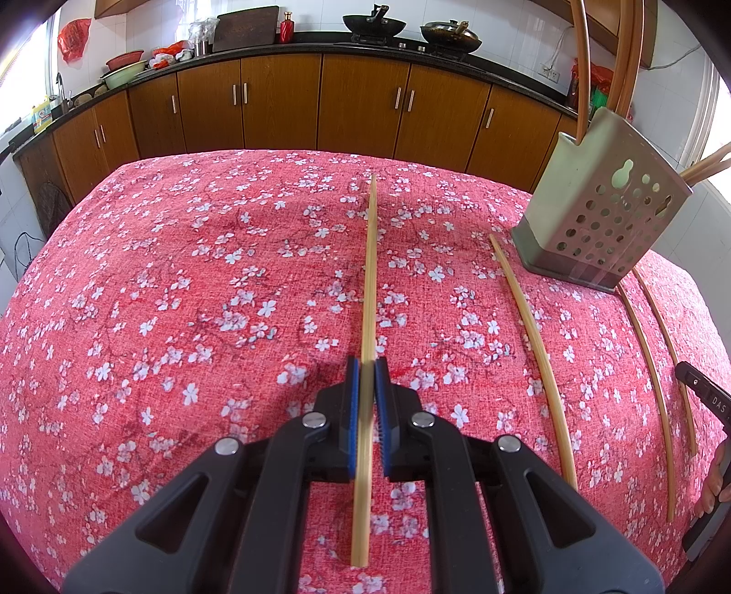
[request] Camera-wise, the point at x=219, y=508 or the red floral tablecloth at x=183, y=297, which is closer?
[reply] The point at x=219, y=508 is nearer.
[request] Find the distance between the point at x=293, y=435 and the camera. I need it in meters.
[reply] It's about 0.069 meters away.
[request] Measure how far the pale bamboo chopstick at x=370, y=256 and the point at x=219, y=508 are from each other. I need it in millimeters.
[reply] Somewhere around 157 millimeters.
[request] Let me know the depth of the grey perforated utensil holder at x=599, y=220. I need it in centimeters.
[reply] It's roughly 15.0 centimeters from the lens.
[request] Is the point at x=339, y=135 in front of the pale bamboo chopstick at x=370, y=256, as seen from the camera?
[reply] No.
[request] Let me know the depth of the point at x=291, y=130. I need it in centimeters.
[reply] Around 115.9 centimeters.
